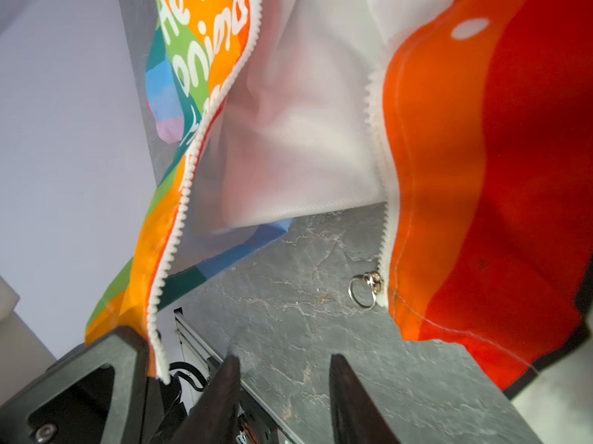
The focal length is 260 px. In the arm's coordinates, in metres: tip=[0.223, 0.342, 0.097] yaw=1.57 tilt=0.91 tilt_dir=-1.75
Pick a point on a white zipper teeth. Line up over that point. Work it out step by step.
White zipper teeth: at (253, 15)
Spot straight below the gripper: (390, 292)
Error right in the image: about -0.059 m
Error up in the image: about 0.123 m
Image right, in the arm's axes = (cos(yaw), sin(yaw)) = (cos(1.57), sin(1.57)) = (0.001, 1.000)
Image up, in the arm's axes = (-sin(yaw), cos(yaw)) = (-1.000, 0.001)
Move = error right * image right + error up * image up = -0.059 * (0.001, 1.000) + 0.123 * (-1.000, 0.001) = (-0.123, -0.059) m
Goal = tip + move = (0.223, 0.342) + (-0.123, -0.059) = (0.100, 0.283) m
Distance to move = sqrt((-0.123)^2 + (-0.059)^2) = 0.136 m
Already lined up (within 0.02 m)? 0.136 >= 0.02, so no
